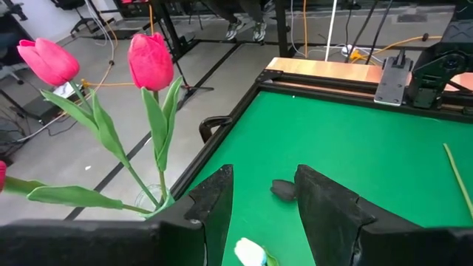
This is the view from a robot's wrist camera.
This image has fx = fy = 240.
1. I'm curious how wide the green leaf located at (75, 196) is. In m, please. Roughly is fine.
0.02 m
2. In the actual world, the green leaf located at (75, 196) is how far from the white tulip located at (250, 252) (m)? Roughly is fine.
0.24 m
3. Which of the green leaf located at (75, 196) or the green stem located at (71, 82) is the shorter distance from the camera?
the green leaf
